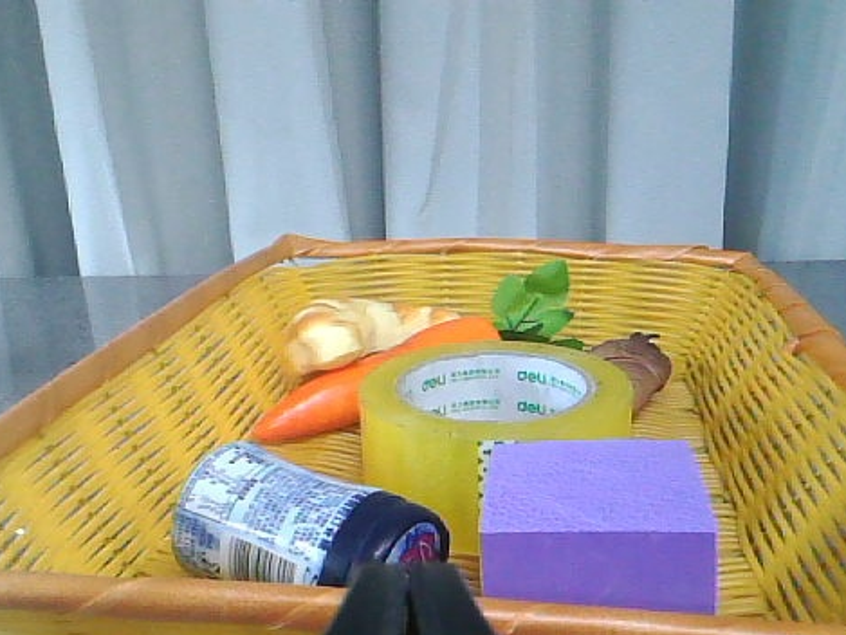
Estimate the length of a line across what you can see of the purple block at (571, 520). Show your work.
Real size ≈ 5.9 cm
Edges: (480, 516), (718, 528)
Apparent size = √((718 - 480)² + (528 - 516)²) = 238 px
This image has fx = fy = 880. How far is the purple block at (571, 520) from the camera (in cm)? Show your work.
Distance from the camera = focal length × real size / apparent size = 880 × 5.9 / 238 = 21.8 cm
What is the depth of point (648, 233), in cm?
69.1
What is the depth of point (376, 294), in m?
0.53
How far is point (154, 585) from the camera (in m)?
0.20
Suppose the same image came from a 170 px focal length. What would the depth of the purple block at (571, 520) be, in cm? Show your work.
Distance from the camera = focal length × real size / apparent size = 170 × 5.9 / 238 = 4.2 cm
